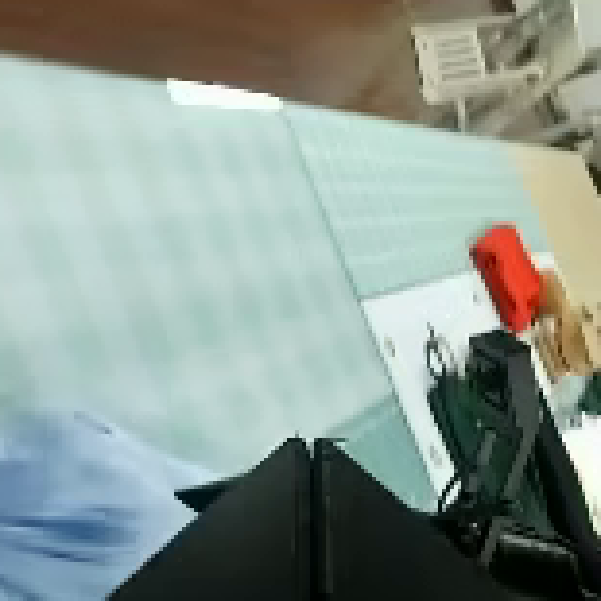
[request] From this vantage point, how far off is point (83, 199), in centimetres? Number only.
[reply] 69.8
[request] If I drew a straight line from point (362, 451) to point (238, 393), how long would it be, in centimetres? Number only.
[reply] 20.5
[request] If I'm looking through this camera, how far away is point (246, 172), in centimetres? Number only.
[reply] 93.6
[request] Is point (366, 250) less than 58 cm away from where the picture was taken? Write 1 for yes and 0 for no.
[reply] 0
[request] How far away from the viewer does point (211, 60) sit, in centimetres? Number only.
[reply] 304.5
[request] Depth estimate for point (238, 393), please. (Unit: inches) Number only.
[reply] 30.6
